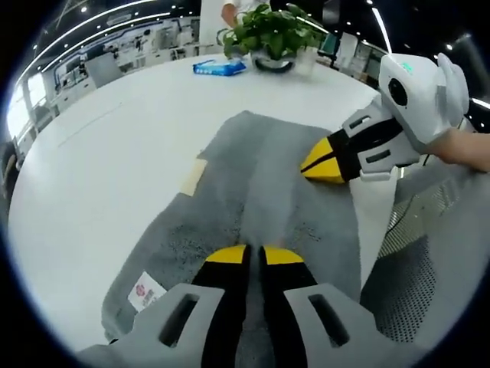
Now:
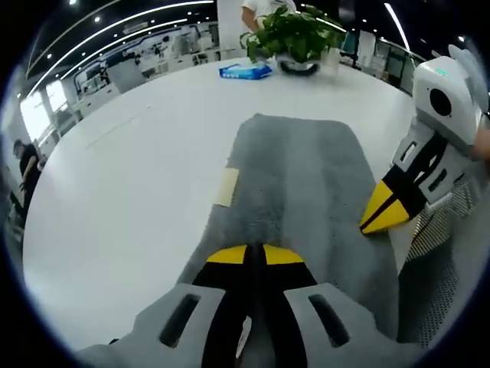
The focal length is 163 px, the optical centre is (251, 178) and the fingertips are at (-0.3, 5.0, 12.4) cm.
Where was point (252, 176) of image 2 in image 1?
[220, 169]
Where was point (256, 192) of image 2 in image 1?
[222, 184]
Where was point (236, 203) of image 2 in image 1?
[199, 194]
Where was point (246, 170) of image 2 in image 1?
[216, 163]
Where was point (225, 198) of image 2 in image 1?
[190, 188]
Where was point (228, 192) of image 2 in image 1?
[194, 181]
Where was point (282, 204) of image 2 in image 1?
[245, 198]
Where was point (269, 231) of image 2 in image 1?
[227, 224]
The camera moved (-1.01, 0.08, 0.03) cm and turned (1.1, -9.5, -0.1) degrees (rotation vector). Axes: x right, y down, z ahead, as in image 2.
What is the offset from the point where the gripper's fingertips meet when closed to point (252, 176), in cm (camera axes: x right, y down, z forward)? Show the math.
Match in image 1: (220, 169)
Lens distortion: small
With the camera's turn undone = (220, 169) rotated by (-1.1, 9.5, 0.1) degrees = (247, 172)
Disparity in x = 247 − 252 = -5 px, too small to triangulate
Estimated depth ≈ 16.3 cm
Right of the camera = (x − centre x) × depth / focal length = (252 − 251) × 16.3 / 163 = 0.1 cm
Down from the camera = (y − centre y) × depth / focal length = (176 − 178) × 16.3 / 163 = -0.2 cm
From the fingertips = (right, down, depth) − fingertips = (0.1, -0.2, 16.3) − (-0.3, 5.0, 12.4) = (0.4, -5.2, 3.9) cm
Between the fingers? no
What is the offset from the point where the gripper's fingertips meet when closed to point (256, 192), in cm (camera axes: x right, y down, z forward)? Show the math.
Match in image 1: (222, 184)
Lens distortion: too large to triangulate
Estimated depth ≈ 15.2 cm
Right of the camera = (x − centre x) × depth / focal length = (256 − 251) × 15.2 / 163 = 0.5 cm
Down from the camera = (y − centre y) × depth / focal length = (192 − 178) × 15.2 / 163 = 1.3 cm
From the fingertips = (right, down, depth) − fingertips = (0.5, 1.3, 15.2) − (-0.3, 5.0, 12.4) = (0.8, -3.7, 2.8) cm
Between the fingers? no
